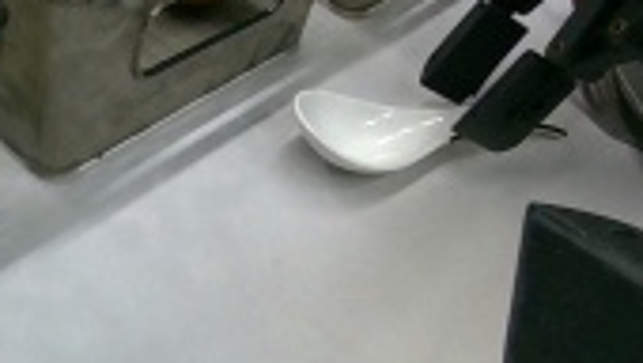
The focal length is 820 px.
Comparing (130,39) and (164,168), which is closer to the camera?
(130,39)

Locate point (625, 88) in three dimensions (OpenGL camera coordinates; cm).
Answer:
(13.3, 4.2, -41.1)

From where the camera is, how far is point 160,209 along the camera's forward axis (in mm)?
284

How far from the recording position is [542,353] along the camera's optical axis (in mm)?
98

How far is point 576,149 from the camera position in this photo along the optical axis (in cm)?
37.8

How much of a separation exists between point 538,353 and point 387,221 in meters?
0.215

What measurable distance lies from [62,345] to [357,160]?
13.2 cm

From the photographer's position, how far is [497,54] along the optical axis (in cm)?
35.3

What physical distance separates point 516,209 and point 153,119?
14.4 cm

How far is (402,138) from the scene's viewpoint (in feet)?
1.104

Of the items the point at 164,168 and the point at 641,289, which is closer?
the point at 641,289

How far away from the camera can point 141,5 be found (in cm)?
25.3

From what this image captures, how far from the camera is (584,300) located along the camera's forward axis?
0.091 meters

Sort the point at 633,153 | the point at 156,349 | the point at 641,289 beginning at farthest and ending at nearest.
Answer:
the point at 633,153
the point at 156,349
the point at 641,289

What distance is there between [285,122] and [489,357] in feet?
0.387

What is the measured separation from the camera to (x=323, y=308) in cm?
27.6

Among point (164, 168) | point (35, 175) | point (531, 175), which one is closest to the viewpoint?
point (35, 175)

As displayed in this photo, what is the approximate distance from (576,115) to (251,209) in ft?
0.566

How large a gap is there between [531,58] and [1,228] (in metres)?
0.197

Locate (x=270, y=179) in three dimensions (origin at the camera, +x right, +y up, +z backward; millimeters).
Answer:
(-20, 1, -311)

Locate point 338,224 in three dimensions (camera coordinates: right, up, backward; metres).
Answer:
(0.005, -0.016, -0.305)

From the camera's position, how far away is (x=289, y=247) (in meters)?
0.290

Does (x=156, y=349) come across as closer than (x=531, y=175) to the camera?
Yes
